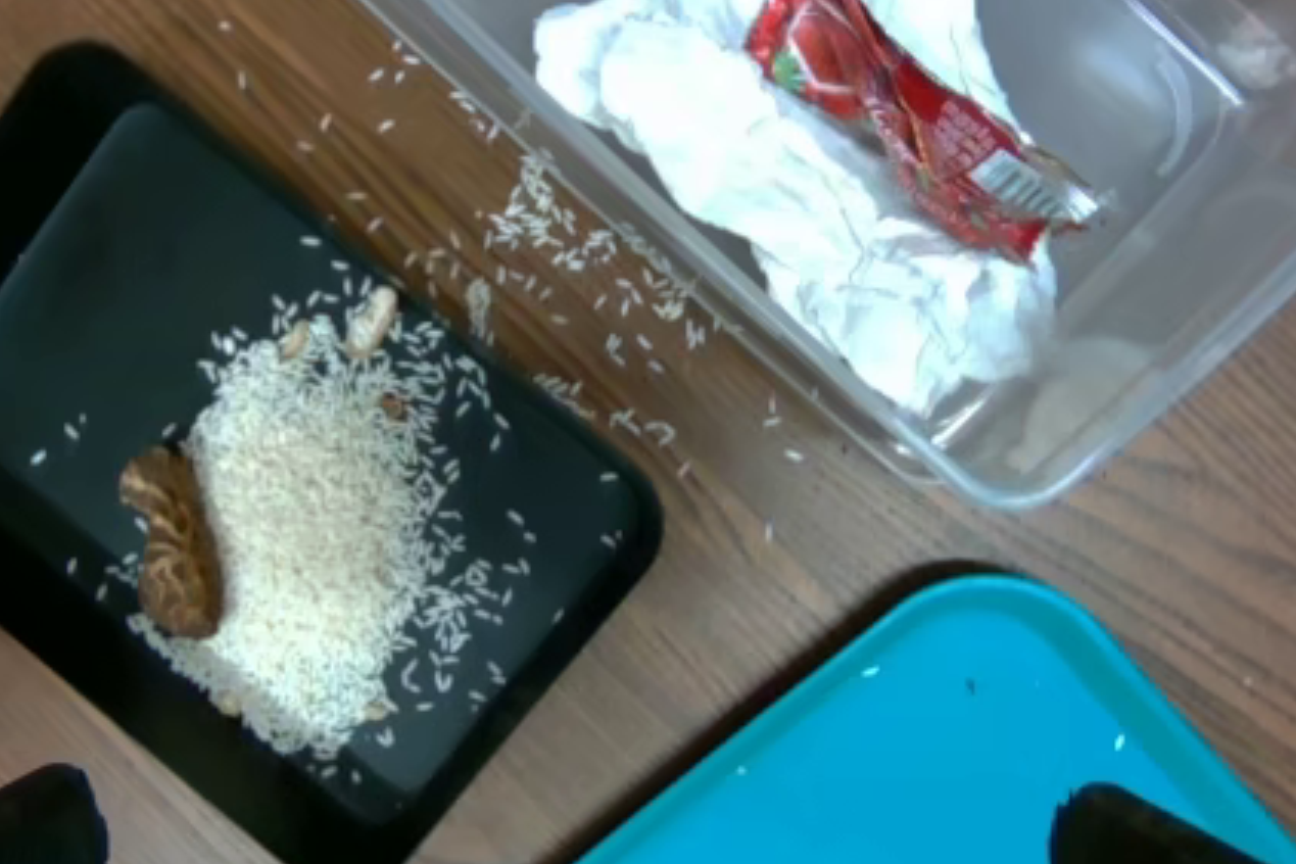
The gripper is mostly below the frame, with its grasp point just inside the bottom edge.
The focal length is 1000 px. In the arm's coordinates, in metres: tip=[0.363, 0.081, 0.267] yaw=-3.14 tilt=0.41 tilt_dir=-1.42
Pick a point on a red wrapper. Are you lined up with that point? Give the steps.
Red wrapper: pixel (991, 188)
Spot straight below the gripper: (631, 533)
Gap right in the picture ≈ 0.109 m
Gap up in the picture ≈ 0.113 m
Picture right, in the arm's axes = (cos(yaw), sin(yaw)) = (cos(-3.14), sin(-3.14)) = (-1.000, -0.002)
Picture up, in the arm's axes = (-sin(yaw), cos(yaw)) = (0.002, -1.000)
Move = gap right × picture right + gap up × picture up = 0.109 × (-1.000, -0.002) + 0.113 × (0.002, -1.000) = (-0.109, -0.113) m
New position = tip + move = (0.363, 0.081) + (-0.109, -0.113) = (0.254, -0.032) m
Distance to move = √((-0.109)² + (-0.113)²) = 0.157 m
Lined up (within 0.02 m)? 0.157 ≥ 0.02, so no
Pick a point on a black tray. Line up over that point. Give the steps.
Black tray: pixel (105, 249)
Spot straight below the gripper: (631, 533)
Gap right in the picture ≈ -0.200 m
Gap up in the picture ≈ 0.103 m
Picture right, in the arm's axes = (cos(yaw), sin(yaw)) = (cos(-3.14), sin(-3.14)) = (-1.000, -0.002)
Picture up, in the arm's axes = (-sin(yaw), cos(yaw)) = (0.002, -1.000)
Move = gap right × picture right + gap up × picture up = -0.200 × (-1.000, -0.002) + 0.103 × (0.002, -1.000) = (0.200, -0.103) m
New position = tip + move = (0.363, 0.081) + (0.200, -0.103) = (0.563, -0.022) m
Distance to move = √(0.200² + (-0.103)²) = 0.225 m
Lined up to begin with (within 0.02 m)? 0.225 ≥ 0.02, so no
